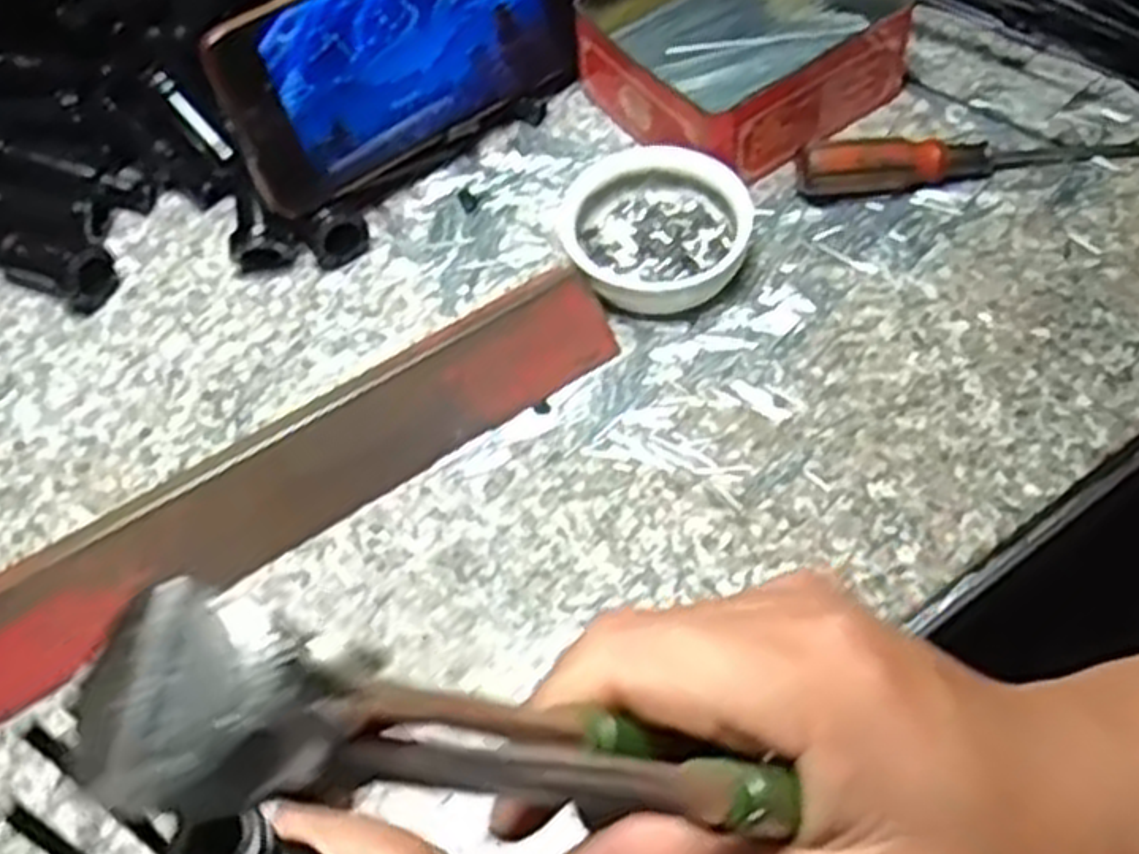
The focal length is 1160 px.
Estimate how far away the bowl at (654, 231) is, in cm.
45.3
